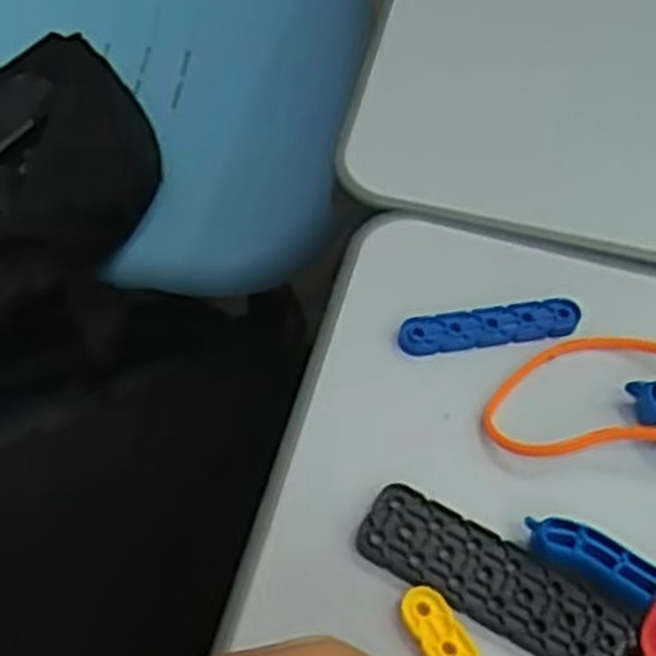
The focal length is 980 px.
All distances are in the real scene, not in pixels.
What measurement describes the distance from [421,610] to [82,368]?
18.93 inches

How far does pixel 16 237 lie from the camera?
2.078ft

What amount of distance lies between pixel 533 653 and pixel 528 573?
23mm

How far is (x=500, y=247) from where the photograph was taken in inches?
13.87

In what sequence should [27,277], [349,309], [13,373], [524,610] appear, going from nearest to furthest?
[524,610], [349,309], [27,277], [13,373]

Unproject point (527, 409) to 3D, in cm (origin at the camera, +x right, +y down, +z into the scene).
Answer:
(6.5, 2.7, 32.4)

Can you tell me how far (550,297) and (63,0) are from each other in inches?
32.59

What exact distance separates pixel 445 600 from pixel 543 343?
99 millimetres

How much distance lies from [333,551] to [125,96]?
1.829ft

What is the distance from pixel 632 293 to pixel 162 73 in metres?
0.609

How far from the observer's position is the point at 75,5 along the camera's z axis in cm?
101.7

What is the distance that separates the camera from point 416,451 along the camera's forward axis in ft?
1.021

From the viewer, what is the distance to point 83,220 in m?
0.665

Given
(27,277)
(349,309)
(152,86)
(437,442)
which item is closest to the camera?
(437,442)

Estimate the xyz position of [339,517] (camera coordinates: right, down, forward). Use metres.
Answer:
(0.004, 0.058, 0.299)

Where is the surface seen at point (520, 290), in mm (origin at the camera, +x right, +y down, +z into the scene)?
(66, -13, 342)

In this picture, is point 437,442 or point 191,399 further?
point 191,399

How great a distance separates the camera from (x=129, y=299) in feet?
2.360

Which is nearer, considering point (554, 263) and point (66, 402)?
point (554, 263)

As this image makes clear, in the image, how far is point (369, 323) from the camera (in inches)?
13.45

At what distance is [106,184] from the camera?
0.705 m

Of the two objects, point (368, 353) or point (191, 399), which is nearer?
point (368, 353)

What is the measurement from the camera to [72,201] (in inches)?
26.93
